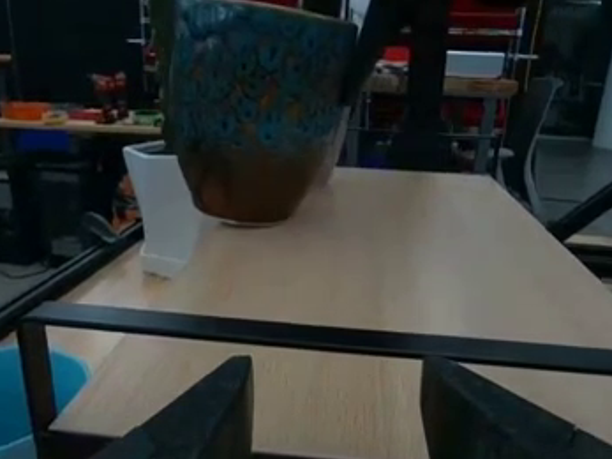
### Not the length, the width: how wide is the mug? Reply in plain English.
It measures about 9.8 cm.

### Range to the mug? Reply in plain English.
Estimated at 29.2 cm.

